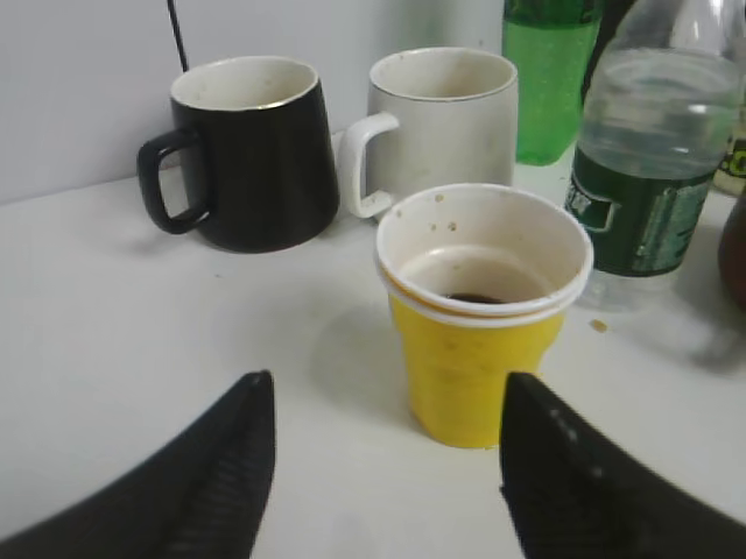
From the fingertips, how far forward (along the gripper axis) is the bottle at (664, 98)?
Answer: around 0.134 m
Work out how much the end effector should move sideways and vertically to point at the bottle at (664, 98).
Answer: 0.110 m right, then 0.054 m up
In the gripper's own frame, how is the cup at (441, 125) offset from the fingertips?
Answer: 0.030 m right, then 0.035 m up, then 0.196 m forward
